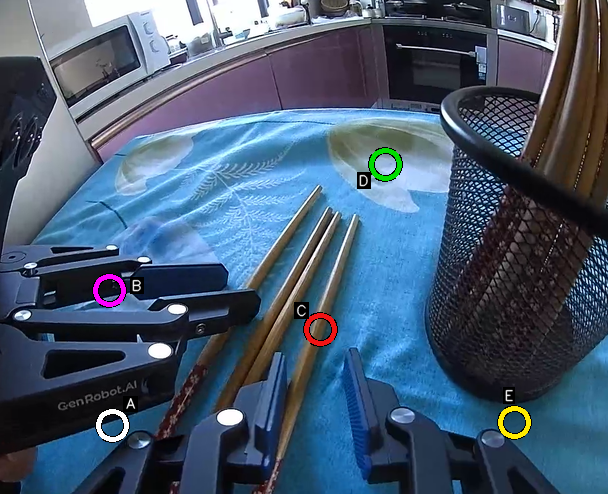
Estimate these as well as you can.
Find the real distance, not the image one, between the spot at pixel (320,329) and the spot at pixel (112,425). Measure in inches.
~5.0in

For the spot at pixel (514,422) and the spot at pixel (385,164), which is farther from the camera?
That's the spot at pixel (385,164).

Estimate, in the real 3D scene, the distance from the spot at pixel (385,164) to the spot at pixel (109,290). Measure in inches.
They're about 8.4in apart.

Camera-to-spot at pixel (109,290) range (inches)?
4.8in from the camera.

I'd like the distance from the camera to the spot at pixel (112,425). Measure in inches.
Depth: 4.6in.

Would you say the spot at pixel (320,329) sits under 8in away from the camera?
Yes.

